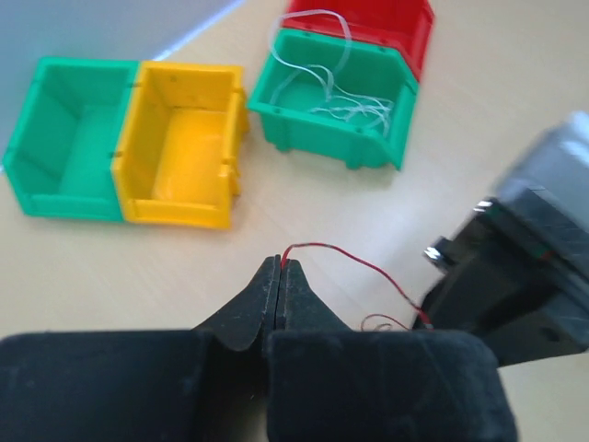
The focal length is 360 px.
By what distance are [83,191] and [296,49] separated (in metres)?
0.315

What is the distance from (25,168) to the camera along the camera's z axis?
39.3 centimetres

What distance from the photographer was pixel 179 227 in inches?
16.84

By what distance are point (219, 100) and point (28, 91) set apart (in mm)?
211

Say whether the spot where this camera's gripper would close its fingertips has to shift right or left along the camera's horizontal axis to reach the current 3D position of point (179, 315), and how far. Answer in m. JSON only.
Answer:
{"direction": "left", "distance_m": 0.123}

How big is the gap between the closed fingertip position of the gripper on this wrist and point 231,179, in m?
0.251

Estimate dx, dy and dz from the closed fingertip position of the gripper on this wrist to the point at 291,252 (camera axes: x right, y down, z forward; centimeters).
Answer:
(-0.1, 1.4, 26.5)

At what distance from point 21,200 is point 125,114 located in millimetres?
152

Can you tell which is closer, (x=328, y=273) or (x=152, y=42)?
(x=328, y=273)

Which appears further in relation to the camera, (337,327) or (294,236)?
(294,236)

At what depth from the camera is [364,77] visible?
1.454 feet

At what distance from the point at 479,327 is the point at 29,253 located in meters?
0.478

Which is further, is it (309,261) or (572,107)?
(572,107)

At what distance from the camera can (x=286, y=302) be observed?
9.5 cm

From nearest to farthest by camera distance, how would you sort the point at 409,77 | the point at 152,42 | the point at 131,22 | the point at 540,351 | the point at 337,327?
1. the point at 337,327
2. the point at 540,351
3. the point at 409,77
4. the point at 131,22
5. the point at 152,42

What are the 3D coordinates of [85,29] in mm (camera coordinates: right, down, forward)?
(-253, -234, 425)

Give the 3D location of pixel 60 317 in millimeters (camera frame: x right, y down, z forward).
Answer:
(-265, 102, 398)

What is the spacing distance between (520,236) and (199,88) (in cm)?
39.5

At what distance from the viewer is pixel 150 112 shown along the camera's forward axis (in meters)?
0.420

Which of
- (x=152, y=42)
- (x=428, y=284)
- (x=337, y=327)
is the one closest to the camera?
(x=337, y=327)

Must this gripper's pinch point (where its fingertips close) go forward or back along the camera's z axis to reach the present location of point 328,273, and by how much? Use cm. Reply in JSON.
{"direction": "forward", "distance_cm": 25.5}

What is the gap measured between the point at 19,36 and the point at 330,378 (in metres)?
0.514

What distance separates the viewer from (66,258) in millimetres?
420

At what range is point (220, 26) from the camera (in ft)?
1.739

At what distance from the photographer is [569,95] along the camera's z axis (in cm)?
47.0

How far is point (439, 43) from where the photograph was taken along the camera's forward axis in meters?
0.505

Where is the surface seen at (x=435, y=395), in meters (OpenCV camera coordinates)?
(0.012, 0.014, 0.030)
